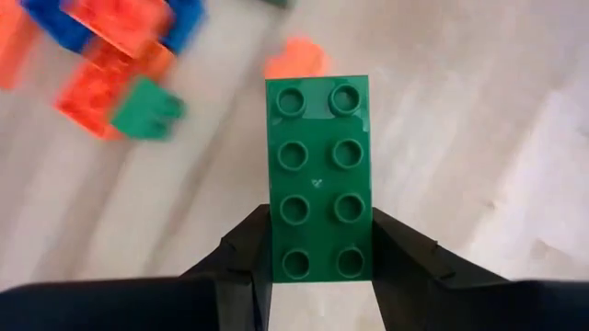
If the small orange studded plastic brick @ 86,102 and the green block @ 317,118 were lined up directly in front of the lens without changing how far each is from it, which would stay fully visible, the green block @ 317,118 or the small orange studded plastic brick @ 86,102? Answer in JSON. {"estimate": "the green block"}
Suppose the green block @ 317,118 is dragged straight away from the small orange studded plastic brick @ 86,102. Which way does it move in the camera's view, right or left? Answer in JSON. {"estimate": "right"}
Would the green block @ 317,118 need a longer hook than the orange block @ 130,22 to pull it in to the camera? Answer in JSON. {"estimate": "no"}
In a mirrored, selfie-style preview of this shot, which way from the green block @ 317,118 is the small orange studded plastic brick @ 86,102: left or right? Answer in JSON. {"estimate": "right"}
